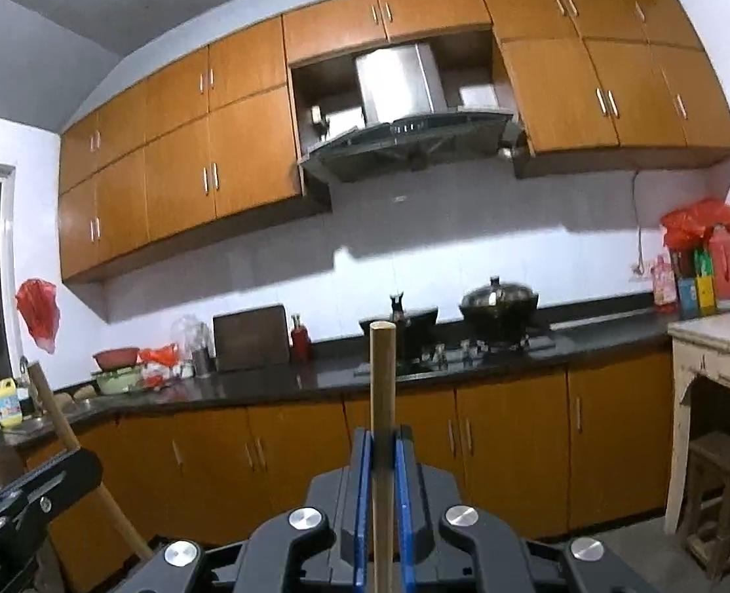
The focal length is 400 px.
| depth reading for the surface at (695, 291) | 1.38 metres |
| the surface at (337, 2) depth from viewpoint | 1.54 metres |
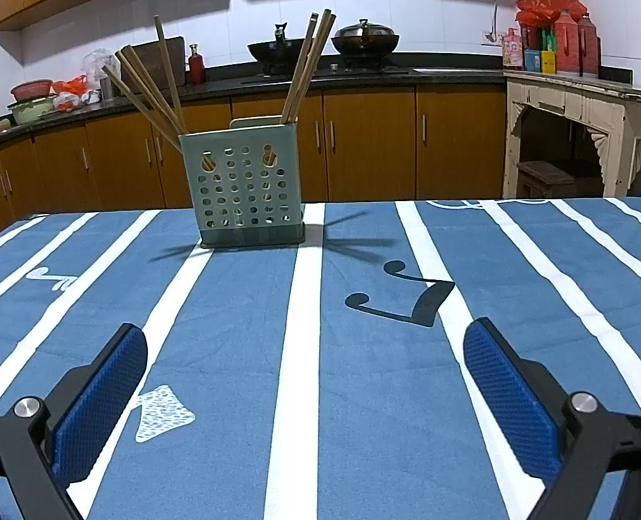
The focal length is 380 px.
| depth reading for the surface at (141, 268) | 0.42 metres |
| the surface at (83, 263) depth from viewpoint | 0.43 metres |
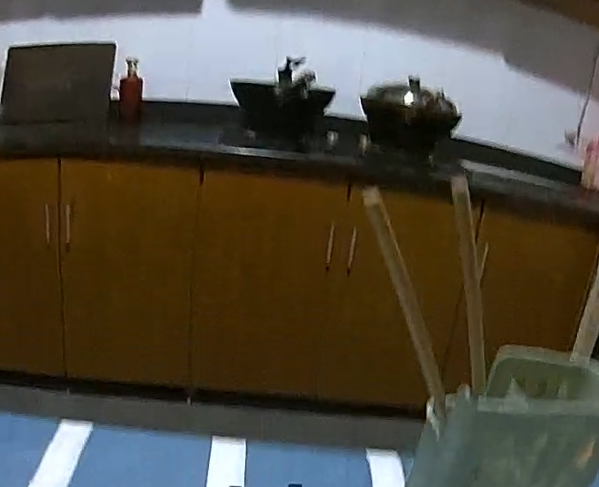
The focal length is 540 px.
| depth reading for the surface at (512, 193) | 1.45 metres |
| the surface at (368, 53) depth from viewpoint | 1.88 metres |
